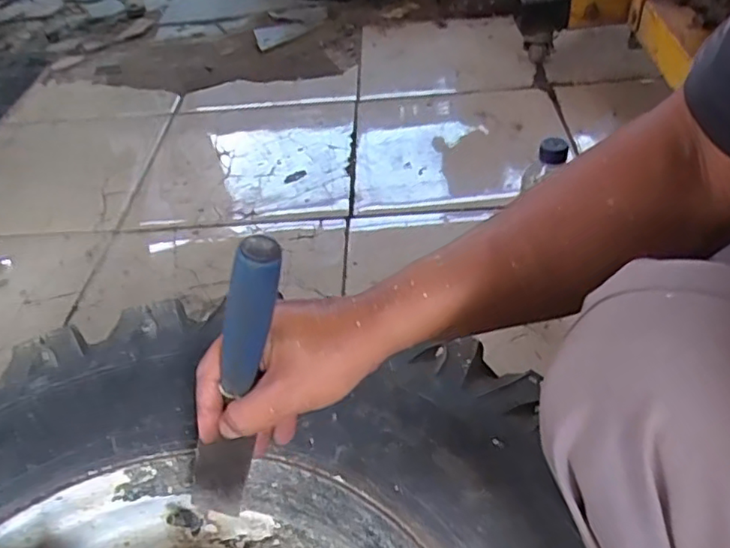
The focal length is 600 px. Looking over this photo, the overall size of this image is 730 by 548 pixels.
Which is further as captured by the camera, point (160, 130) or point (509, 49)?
point (509, 49)

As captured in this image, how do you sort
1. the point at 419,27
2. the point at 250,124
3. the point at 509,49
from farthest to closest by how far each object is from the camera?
the point at 419,27 > the point at 509,49 > the point at 250,124

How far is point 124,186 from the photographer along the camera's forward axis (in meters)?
1.11

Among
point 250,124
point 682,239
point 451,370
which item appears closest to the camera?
point 682,239

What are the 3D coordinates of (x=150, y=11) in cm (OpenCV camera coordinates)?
(-60.9, -74.4, 170.4)

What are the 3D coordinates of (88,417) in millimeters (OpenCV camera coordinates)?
(-222, 116, 484)

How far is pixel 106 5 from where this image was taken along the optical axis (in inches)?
69.46

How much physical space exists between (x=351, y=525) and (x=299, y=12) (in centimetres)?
151.0

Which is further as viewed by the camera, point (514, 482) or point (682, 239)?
point (514, 482)

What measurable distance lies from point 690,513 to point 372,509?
272 millimetres

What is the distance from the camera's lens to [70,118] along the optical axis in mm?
1268

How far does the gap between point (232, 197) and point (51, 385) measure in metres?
0.59

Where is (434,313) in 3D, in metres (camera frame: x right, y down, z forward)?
(0.040, 0.023, 0.350)

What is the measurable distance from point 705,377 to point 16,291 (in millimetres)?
954

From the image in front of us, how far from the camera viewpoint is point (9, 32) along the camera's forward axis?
1.65 m

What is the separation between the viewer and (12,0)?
180.3 cm

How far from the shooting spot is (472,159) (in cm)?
109.8

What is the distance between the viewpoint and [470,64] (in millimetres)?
1348

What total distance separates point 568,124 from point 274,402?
1.00m

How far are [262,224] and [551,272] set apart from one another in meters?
0.69

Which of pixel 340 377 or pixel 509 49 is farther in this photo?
pixel 509 49

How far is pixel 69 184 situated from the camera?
1098 mm

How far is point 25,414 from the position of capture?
48.5cm
